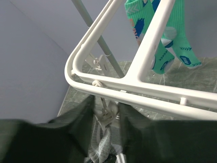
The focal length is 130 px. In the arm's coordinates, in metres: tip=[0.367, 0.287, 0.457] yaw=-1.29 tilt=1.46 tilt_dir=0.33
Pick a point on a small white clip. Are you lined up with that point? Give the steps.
Small white clip: at (107, 114)
Going straight down, the gripper lands at: (106, 97)
Gap right in the picture ≈ -0.002 m
Gap up in the picture ≈ -0.018 m
Picture right, in the arm's axes = (cos(yaw), sin(yaw)) = (cos(-1.29), sin(-1.29)) = (0.277, -0.961)
Picture up, in the arm's axes = (-sin(yaw), cos(yaw)) = (0.961, 0.277)
Move = gap right · picture right + gap up · picture up = -0.002 · (0.277, -0.961) + (-0.018) · (0.961, 0.277) = (-0.018, -0.003) m
Target = tip + move = (0.367, 0.287) + (-0.018, -0.003) = (0.349, 0.284) m
Length of the move = √((-0.018)² + (-0.003)²) = 0.018 m
Lined up (within 0.02 m)? 0.018 < 0.02, so yes
